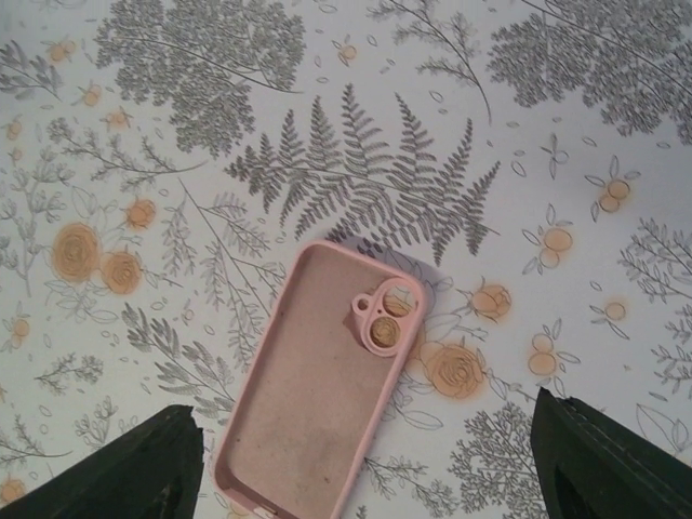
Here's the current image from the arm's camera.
what depth is point (x=200, y=452) at
Report lengths in centimetres. Return JSON. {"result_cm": 10.0}
what depth is point (x=477, y=331) at
Report lengths in centimetres. Return JSON. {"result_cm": 23.3}
what depth is point (x=626, y=327) at
Report lengths in centimetres. Return JSON. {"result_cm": 21.3}
what depth is point (x=0, y=175) at
Report lengths in centimetres. Return JSON. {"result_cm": 33.8}
what depth is point (x=162, y=337) at
Report lengths in centimetres. Return JSON. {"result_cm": 28.8}
what depth is point (x=625, y=473) at
Report lengths in centimetres. Return JSON. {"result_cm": 6.5}
I'd like the distance from the camera to point (x=302, y=147). Report lengths in centimetres. Return JSON. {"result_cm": 27.0}
